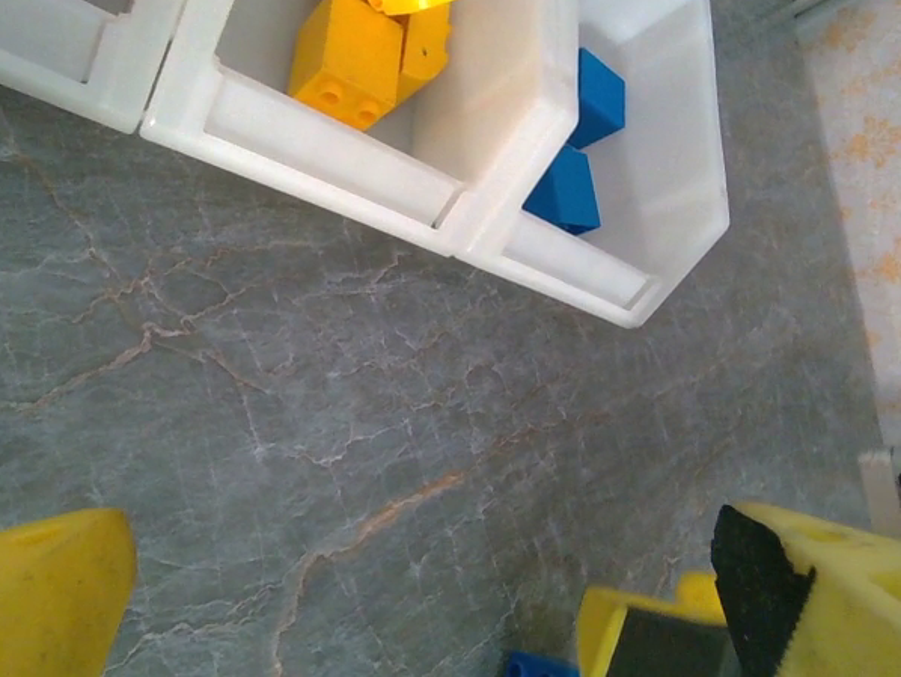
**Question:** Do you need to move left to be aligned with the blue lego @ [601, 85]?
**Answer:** no

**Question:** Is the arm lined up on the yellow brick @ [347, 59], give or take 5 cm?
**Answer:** no

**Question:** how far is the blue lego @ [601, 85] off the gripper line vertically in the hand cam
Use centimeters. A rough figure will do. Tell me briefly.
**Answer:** The blue lego @ [601, 85] is 5 cm up.

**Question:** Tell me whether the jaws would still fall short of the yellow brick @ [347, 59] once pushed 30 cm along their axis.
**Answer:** no

